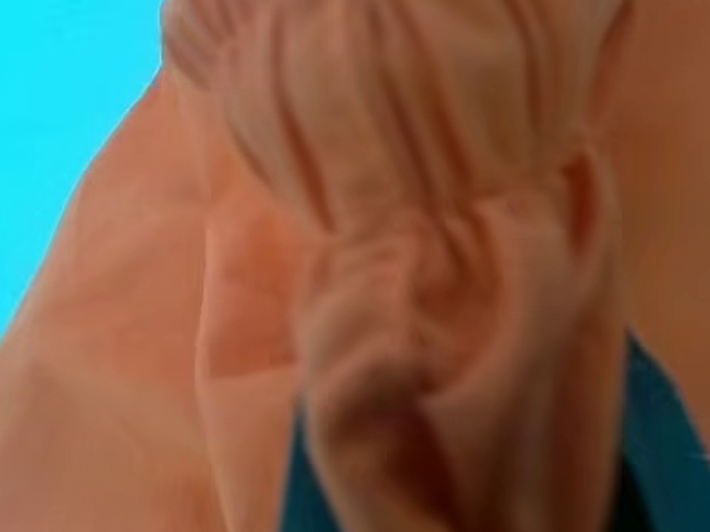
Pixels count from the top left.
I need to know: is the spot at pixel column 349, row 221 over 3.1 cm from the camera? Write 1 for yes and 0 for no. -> 1
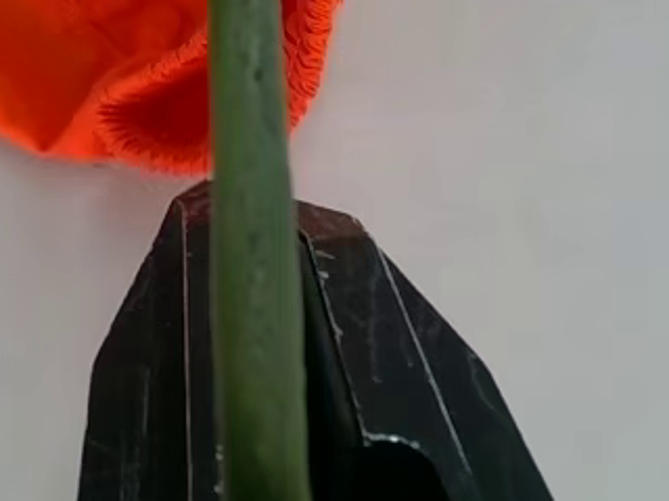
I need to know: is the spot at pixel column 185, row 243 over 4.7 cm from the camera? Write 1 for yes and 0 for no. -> 1
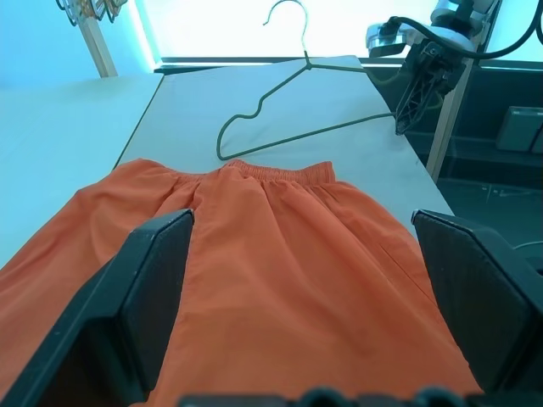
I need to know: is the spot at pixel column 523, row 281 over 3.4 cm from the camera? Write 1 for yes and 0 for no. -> 1
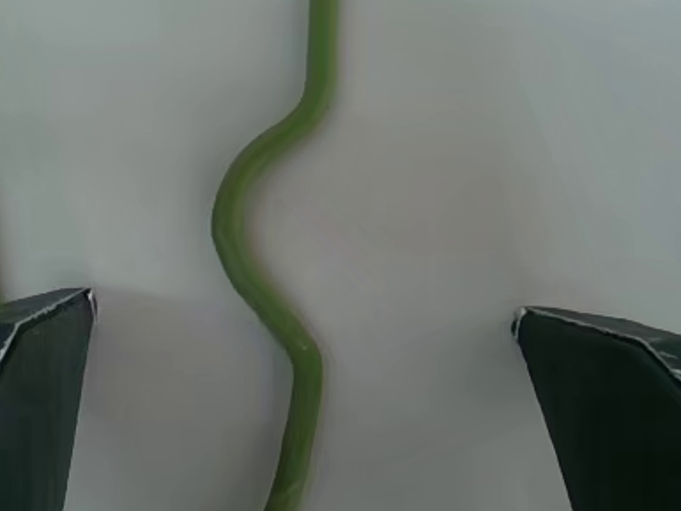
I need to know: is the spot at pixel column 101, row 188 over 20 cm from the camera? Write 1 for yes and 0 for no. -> 0
